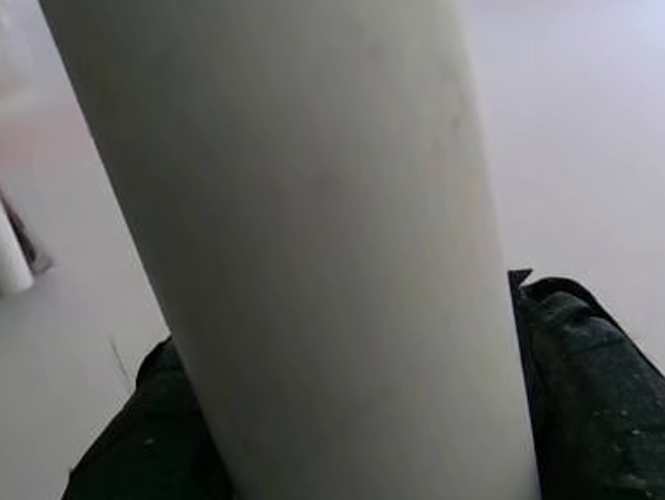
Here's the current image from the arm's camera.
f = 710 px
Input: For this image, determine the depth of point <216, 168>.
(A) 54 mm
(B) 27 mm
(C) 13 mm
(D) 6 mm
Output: A
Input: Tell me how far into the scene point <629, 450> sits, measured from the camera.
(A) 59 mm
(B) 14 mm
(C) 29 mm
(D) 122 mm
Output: A
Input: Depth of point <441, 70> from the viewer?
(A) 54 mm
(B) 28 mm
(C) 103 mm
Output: A
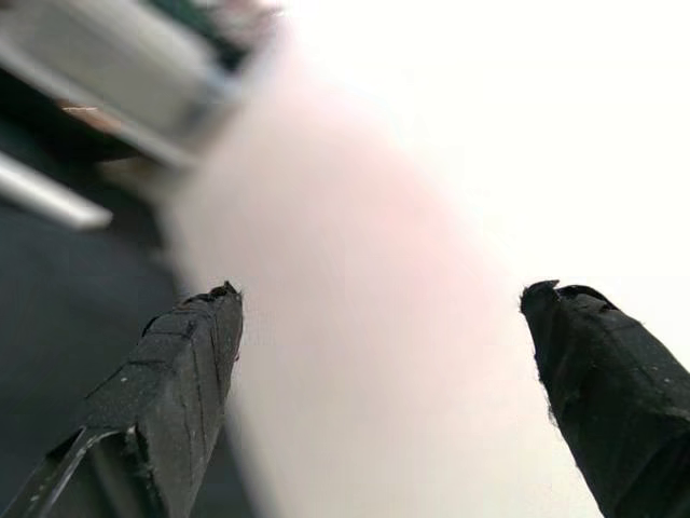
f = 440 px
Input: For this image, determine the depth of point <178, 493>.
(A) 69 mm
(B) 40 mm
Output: A
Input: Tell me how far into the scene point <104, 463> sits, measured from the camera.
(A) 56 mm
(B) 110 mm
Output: A
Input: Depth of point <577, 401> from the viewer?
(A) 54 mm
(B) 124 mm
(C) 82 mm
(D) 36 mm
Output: C
